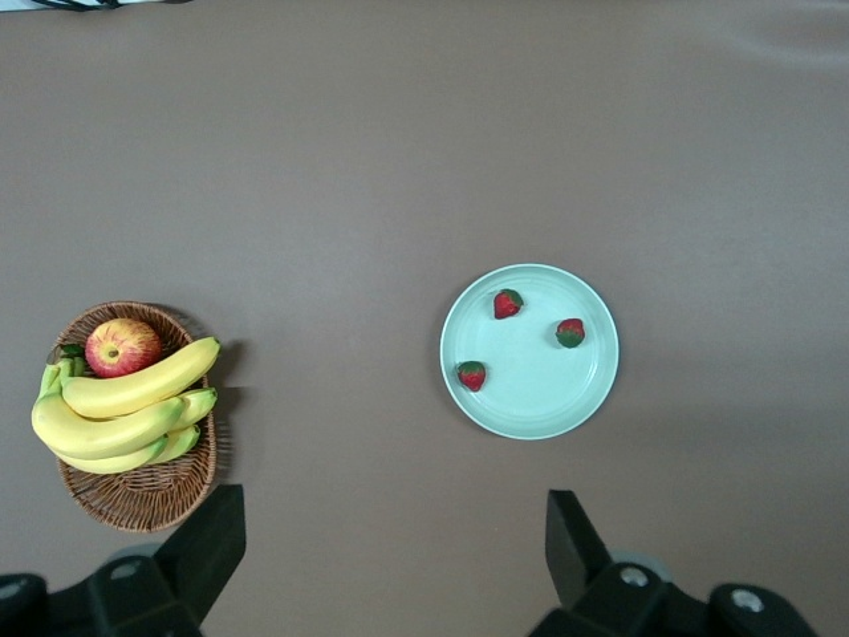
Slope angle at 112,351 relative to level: 5 degrees
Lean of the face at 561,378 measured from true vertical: 86 degrees
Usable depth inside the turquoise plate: 0.8 inches
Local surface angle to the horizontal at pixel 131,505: 35 degrees
